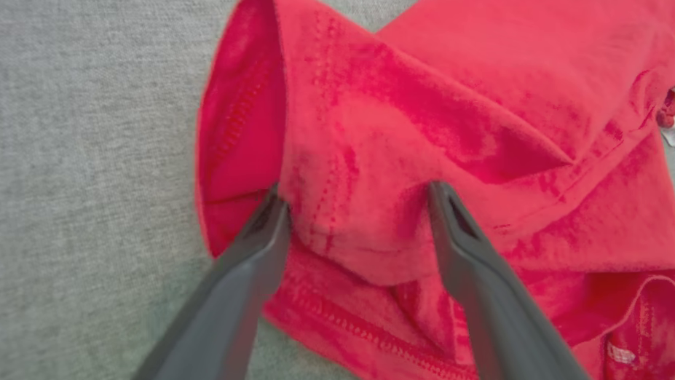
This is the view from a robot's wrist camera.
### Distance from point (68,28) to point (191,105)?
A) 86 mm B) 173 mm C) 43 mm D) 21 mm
C) 43 mm

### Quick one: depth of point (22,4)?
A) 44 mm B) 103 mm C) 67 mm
B) 103 mm

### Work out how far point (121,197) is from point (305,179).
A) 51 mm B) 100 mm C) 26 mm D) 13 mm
A) 51 mm

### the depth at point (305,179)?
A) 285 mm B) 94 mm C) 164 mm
B) 94 mm

